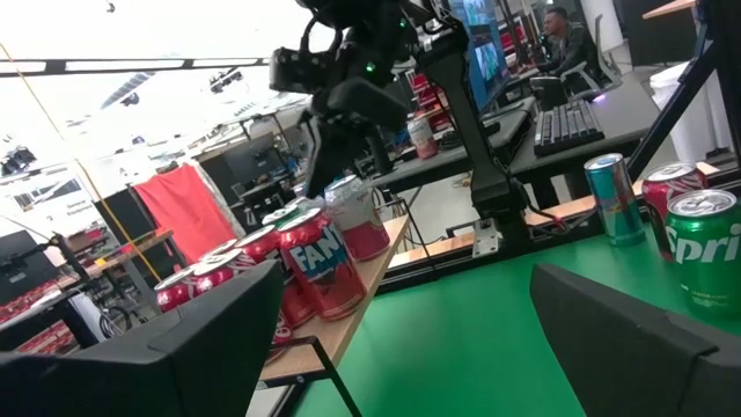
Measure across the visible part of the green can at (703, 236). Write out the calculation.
Real size: about 13.1 cm
Endpoints: (703, 190), (703, 312)
Size in the image = 312 - 190 = 122 px
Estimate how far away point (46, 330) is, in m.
2.991
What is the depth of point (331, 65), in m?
0.350
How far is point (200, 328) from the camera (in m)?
0.066
